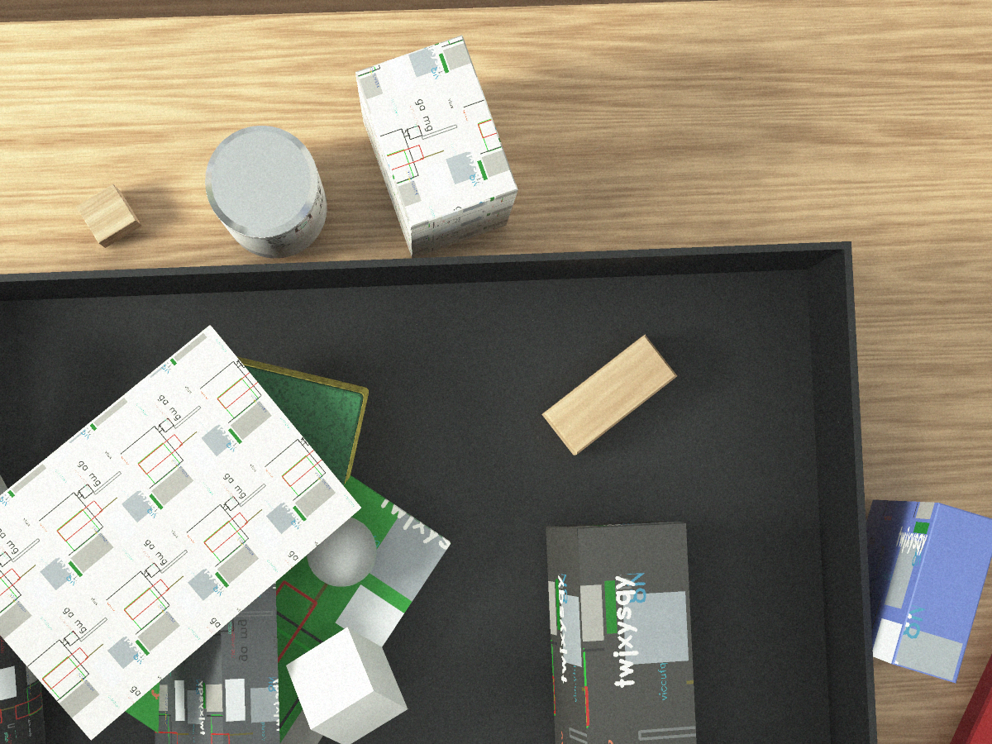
Next, the distance between the box at x=436, y=145 and the block at x=609, y=395.
1: 0.22 m
2: 0.41 m
Answer: 1: 0.22 m
How far is the box at x=436, y=145 from me, looking through this camera?
1: 5.35 m
2: 1.15 m
3: 2.48 m
Answer: 2: 1.15 m
I need the actual distance from point x=587, y=179 to the can at x=266, y=191, not the on-screen one.
1: 0.23 m
2: 0.08 m
3: 0.14 m
4: 0.05 m
Answer: 1: 0.23 m
More than 0.86 m between the camera and the can at x=266, y=191?
1: No
2: Yes
Answer: 2: Yes
Could you estimate how far point x=185, y=27 is from the camera?
1: 1.31 m
2: 2.74 m
3: 5.74 m
Answer: 1: 1.31 m
I want to know how far the block at x=609, y=395 is from the camera.
1: 2.00 m
2: 0.81 m
3: 1.27 m
Answer: 3: 1.27 m
I'd like the distance from the camera to point x=617, y=426.
1: 1.30 m
2: 2.72 m
3: 0.63 m
Answer: 1: 1.30 m
